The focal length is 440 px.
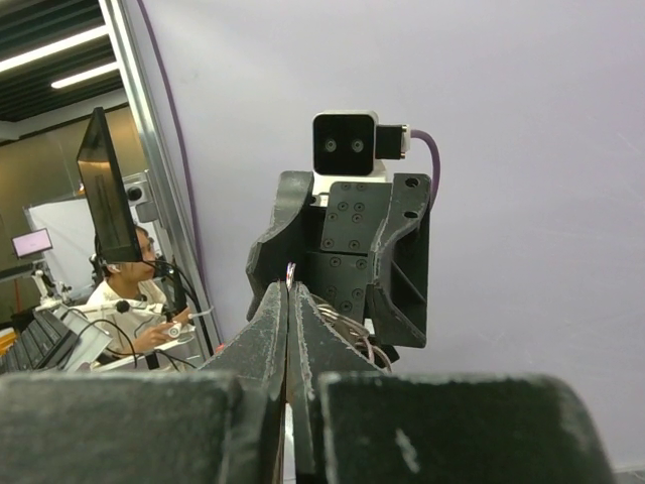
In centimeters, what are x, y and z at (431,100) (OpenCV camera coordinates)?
(16.2, -21.1, 65.8)

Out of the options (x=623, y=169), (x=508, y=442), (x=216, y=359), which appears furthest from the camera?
(x=623, y=169)

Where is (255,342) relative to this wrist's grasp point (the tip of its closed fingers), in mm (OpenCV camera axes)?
(-3, 4, -55)

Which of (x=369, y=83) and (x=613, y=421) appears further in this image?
(x=613, y=421)

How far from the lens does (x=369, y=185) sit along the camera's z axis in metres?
0.272

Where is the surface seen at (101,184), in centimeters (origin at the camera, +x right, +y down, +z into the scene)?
(-34.2, -9.0, 64.7)

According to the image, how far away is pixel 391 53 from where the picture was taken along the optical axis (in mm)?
652

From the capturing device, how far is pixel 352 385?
0.034 m

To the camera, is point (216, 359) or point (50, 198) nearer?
point (216, 359)

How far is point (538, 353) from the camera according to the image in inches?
27.87

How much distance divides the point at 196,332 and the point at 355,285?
1.808 feet

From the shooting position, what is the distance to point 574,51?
0.628 meters

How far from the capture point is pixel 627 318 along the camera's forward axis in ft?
2.250

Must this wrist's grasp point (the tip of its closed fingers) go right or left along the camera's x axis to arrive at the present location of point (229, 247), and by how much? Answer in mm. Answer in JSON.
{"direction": "left", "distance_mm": 147}

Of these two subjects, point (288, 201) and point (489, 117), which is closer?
point (288, 201)

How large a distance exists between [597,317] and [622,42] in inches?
15.58

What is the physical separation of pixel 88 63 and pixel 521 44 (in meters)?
4.471

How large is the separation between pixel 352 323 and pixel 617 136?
23.93 inches

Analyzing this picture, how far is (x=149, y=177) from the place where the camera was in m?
0.692

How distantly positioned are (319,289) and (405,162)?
45.7 cm

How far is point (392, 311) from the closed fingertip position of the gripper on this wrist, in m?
0.059

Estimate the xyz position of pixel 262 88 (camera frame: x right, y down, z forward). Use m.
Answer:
(-0.095, -0.242, 0.678)

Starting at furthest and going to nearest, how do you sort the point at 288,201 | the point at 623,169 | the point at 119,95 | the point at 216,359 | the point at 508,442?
the point at 119,95 → the point at 623,169 → the point at 288,201 → the point at 216,359 → the point at 508,442

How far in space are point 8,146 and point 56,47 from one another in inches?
67.69

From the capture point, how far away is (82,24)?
11.020ft

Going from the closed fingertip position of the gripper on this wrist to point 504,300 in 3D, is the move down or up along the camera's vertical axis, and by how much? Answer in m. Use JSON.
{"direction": "down", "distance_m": 0.075}

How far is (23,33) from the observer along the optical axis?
330.5 centimetres
